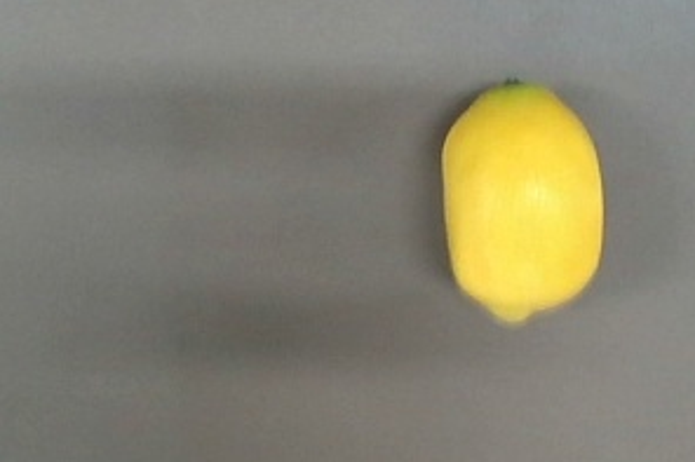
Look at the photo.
The actual length of the lemon is close to 86 mm.
Measured across, the lemon comes to 56 mm.
The lemon is at a depth of 314 mm.
